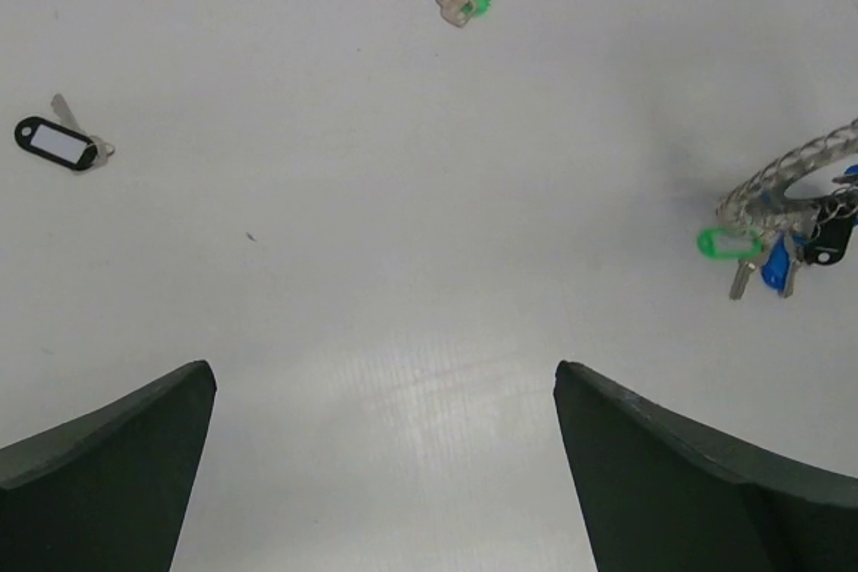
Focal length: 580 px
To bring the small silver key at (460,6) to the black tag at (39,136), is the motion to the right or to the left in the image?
left

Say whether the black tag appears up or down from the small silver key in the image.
down

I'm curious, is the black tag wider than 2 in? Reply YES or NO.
NO

